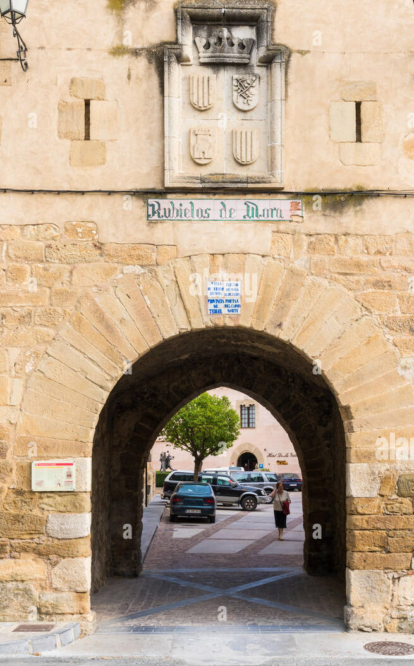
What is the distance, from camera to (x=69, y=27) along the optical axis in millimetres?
7346

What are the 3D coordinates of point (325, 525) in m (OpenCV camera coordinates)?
(1.56, 2.54, 10.91)

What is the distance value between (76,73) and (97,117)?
0.45m

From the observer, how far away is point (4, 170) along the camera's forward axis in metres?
7.24

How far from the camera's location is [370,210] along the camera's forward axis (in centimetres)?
727

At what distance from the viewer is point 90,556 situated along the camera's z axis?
7.04 meters

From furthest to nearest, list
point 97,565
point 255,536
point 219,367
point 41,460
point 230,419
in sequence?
1. point 230,419
2. point 255,536
3. point 219,367
4. point 97,565
5. point 41,460

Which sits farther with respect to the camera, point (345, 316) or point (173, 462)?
point (173, 462)

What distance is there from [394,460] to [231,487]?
2038cm

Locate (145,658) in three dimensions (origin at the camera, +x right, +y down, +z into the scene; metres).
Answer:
(-0.47, 2.45, 6.30)

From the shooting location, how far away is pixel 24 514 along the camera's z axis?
22.9ft

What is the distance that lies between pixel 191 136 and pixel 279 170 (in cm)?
83

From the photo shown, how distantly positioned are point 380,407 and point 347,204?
70.7 inches

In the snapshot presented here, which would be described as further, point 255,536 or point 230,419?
point 230,419

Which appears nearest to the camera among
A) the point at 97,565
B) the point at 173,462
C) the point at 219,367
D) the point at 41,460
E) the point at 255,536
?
the point at 41,460

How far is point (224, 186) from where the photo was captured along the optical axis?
23.7 feet

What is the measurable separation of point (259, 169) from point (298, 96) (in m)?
0.74

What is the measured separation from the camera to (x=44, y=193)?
724cm

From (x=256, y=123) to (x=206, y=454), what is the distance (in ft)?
82.2

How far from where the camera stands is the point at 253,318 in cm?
716

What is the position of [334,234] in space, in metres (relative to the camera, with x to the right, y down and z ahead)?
(1.13, -0.86, 7.25)

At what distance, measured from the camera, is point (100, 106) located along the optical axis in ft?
24.0

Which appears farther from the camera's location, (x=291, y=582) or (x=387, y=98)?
(x=291, y=582)
